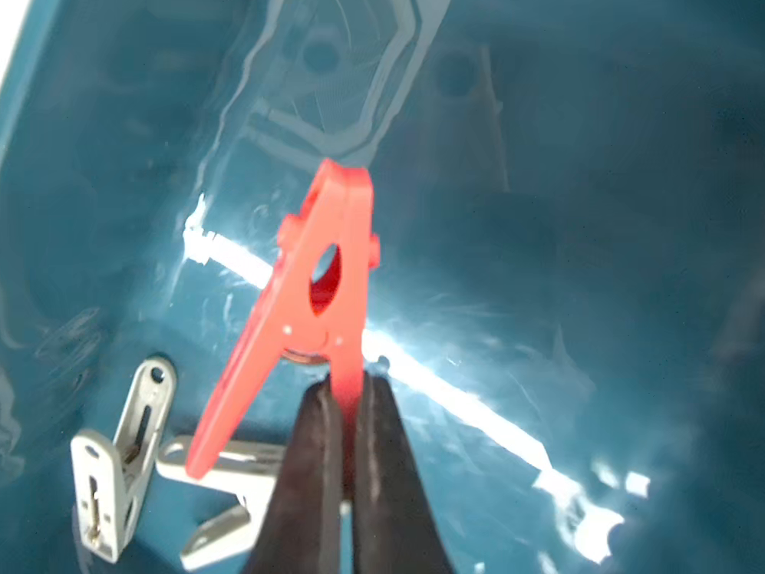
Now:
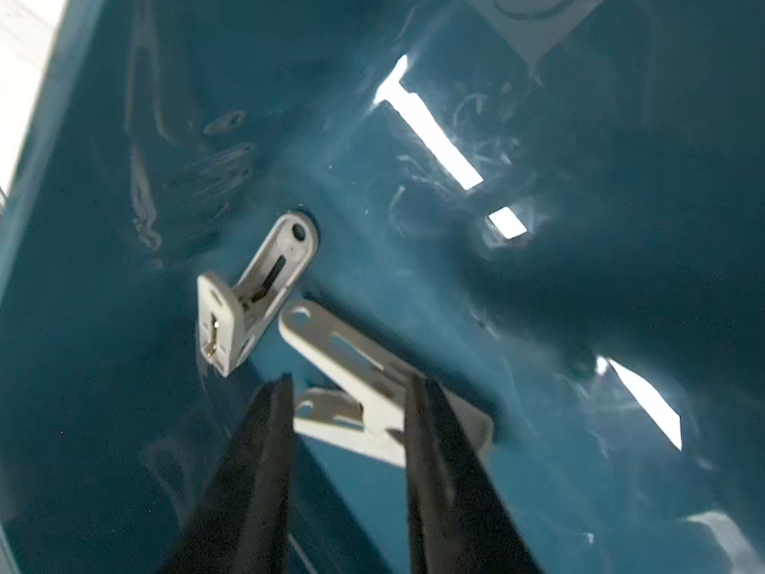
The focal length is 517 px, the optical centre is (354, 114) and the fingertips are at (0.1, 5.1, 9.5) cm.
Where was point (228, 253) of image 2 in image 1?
[95, 426]
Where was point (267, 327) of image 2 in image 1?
[148, 480]
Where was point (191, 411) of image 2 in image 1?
out of view
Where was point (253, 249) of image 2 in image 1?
[119, 410]
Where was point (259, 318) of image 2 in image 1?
[137, 475]
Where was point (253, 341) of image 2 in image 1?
[137, 504]
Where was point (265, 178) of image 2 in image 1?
[114, 338]
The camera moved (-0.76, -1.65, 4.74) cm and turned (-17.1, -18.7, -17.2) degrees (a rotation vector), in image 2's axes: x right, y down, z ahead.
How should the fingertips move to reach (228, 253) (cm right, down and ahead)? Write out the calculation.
Match in image 1: (95, 426)
Lens distortion: small, but non-square pixels can throw off triangulation
Estimated depth ≈ 13.9 cm
Right of the camera ≈ -3.4 cm
Down from the camera ≈ 3.5 cm
Offset = (right, down, depth) − fingertips = (-3.4, 3.5, 13.9) − (0.1, 5.1, 9.5) = (-3.5, -1.6, 4.4) cm
Would closing now pinch that exact spot? no
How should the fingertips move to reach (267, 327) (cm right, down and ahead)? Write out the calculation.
Match in image 1: (148, 480)
Lens distortion: small
With the camera's turn undone = (148, 480) rotated by (17.1, 18.7, 17.2) degrees = (282, 229)
Disparity in y = 229 − 327 = -98 px
Pixels from centre = 229 − 114 = 115 px
Depth = (focal length × move down − pixels from centre × move ahead) ÷ disparity = (517 × (-1.65) − 115 × 4.74) ÷ (-98) = (-853.05 − 545.1) ÷ (-98) = -1398.15 ÷ (-98) = 14.3 cm
Right of the camera ≈ -2.4 cm
Down from the camera ≈ 5.5 cm
Offset = (right, down, depth) − fingertips = (-2.4, 5.5, 14.3) − (0.1, 5.1, 9.5) = (-2.5, 0.4, 4.8) cm
Would closing now pinch that exact spot? no
